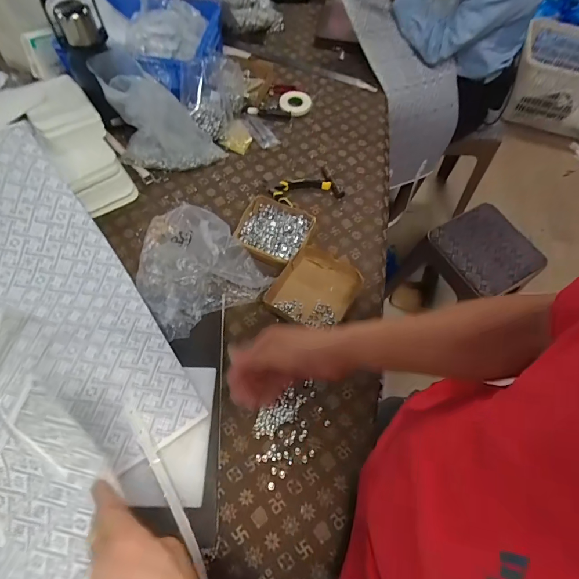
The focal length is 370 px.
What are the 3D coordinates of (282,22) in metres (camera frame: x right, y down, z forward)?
(-0.021, -0.762, 1.051)

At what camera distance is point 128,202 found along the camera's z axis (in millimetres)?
770

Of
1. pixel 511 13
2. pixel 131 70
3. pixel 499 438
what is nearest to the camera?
pixel 499 438

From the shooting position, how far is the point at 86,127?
73.9 cm

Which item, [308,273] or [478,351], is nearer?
[478,351]

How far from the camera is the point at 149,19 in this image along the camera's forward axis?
0.869 m

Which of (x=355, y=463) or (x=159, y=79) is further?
(x=159, y=79)

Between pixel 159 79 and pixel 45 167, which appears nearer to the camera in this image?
pixel 45 167

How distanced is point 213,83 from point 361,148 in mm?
368

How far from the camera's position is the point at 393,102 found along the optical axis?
0.988 metres

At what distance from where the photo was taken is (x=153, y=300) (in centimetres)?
65.2

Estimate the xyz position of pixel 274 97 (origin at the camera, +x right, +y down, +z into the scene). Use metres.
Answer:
(-0.038, -0.487, 0.934)

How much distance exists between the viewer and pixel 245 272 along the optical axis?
70.7 cm

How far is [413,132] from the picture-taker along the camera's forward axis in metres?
1.101

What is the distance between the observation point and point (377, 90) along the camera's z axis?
97.8cm

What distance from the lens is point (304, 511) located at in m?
0.545

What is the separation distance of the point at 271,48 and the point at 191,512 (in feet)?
3.740

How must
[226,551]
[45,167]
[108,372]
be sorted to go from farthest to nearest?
[45,167] → [108,372] → [226,551]

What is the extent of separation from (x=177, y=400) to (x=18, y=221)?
0.449 m

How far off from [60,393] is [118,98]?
1.788ft

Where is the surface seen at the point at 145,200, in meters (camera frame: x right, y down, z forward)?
(-0.305, -0.189, 0.781)

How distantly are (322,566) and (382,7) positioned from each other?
1.243 meters

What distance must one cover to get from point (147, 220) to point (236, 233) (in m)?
0.192
